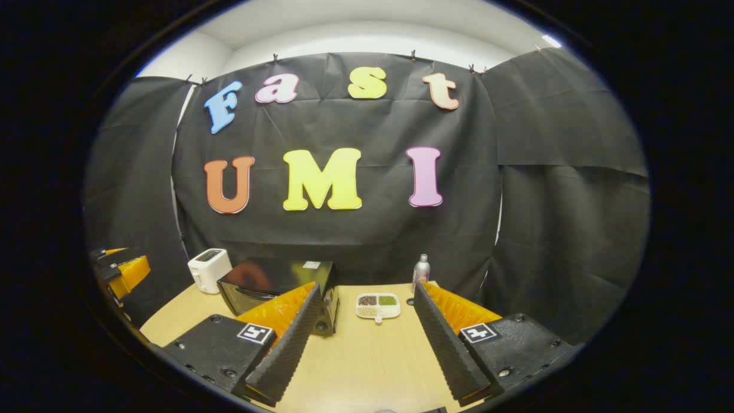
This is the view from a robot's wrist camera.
Query: What depth does the camera see the surface at <336, 227> at in centimeters? No need to be exact. Digits only.
Result: 84
Query: Now find how far the surface at <510, 257> is from the surface at <469, 258>. I need it in centimeters. No need to be exact. Digits only.
Result: 24
Query: What is the distance between the surface at <432, 247> and the surface at <413, 279>, measured point to point in centimeters? No need to be exact. Digits only.
Result: 23
Query: what is distance of the surface at <469, 91> to the camera
I need it in centimeters. No need to be exact. Digits only.
Result: 79
